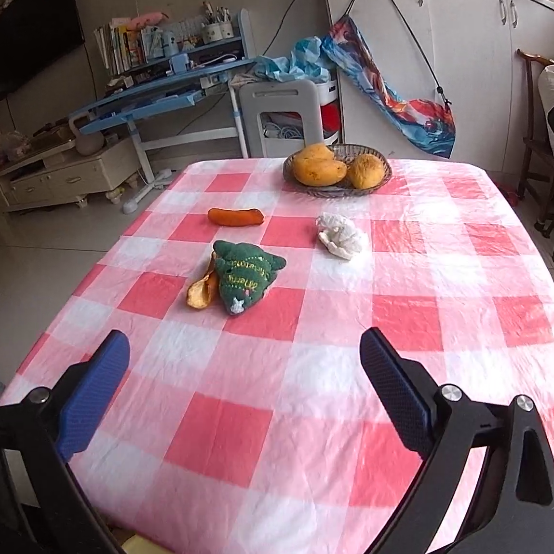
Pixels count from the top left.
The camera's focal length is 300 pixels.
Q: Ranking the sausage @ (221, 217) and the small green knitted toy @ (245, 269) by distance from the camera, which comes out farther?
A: sausage
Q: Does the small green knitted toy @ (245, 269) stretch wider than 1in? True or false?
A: true
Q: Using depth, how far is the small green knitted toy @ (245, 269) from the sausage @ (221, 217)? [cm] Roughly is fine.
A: 12
